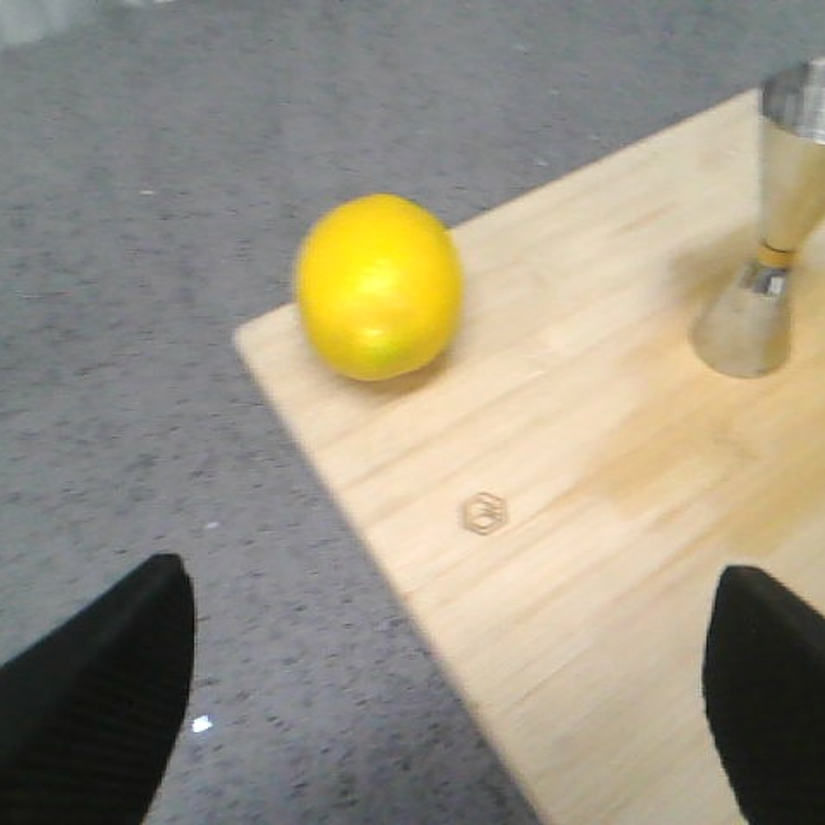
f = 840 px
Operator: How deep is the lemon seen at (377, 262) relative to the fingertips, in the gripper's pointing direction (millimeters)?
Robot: That'd be 200mm.
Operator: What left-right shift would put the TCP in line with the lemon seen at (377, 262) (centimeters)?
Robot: Just about 2.5cm left.
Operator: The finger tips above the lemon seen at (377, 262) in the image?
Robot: No.
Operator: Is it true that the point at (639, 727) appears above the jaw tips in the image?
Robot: No.
